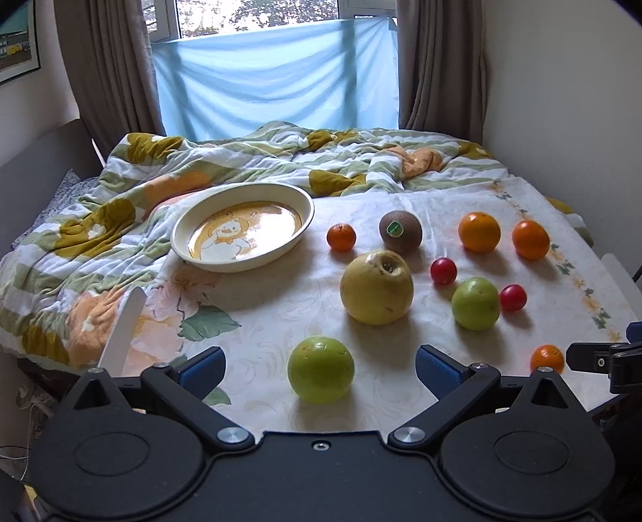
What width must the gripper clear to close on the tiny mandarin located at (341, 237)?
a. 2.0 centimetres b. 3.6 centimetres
b
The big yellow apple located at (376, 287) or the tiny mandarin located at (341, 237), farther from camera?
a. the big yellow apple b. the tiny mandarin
b
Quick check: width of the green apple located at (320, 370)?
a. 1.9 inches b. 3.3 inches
a
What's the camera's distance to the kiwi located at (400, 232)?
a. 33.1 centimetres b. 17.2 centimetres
a
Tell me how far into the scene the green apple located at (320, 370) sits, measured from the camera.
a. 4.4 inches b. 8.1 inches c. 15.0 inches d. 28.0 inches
b
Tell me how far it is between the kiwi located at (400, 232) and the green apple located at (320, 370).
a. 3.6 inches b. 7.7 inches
b
